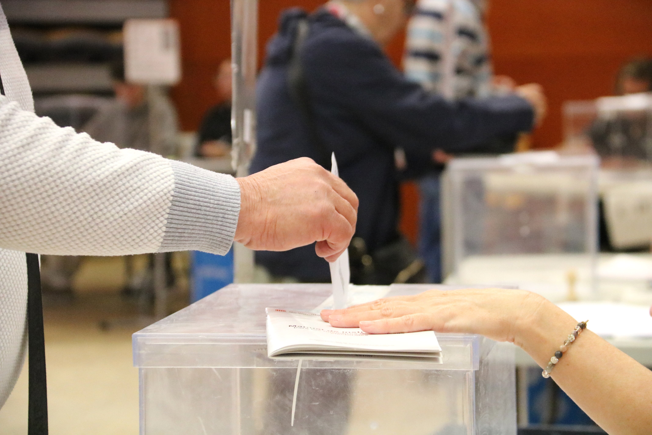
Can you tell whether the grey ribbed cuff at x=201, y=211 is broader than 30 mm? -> Yes.
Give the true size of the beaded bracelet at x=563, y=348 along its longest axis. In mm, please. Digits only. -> 78
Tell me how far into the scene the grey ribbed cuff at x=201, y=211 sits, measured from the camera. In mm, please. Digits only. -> 1045
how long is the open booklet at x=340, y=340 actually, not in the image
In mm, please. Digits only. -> 172
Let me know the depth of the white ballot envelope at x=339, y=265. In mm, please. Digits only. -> 1217
